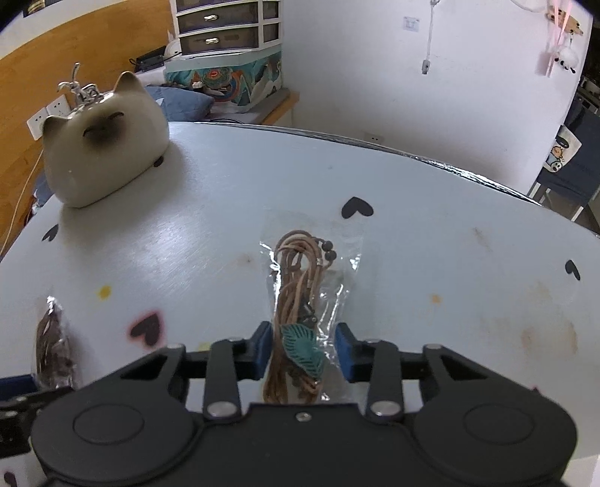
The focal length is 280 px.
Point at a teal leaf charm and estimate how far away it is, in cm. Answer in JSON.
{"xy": [300, 347], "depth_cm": 12.9}
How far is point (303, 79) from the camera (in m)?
0.963
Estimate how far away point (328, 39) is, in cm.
79.5
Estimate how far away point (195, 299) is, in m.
0.190
